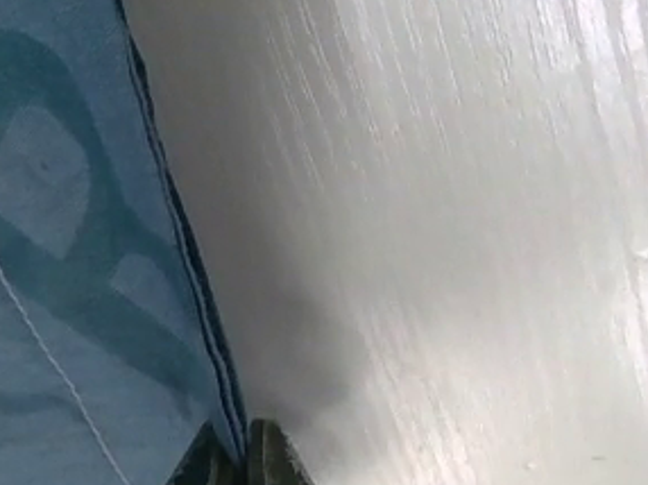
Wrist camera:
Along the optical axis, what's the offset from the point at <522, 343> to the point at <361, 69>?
About -0.027 m.

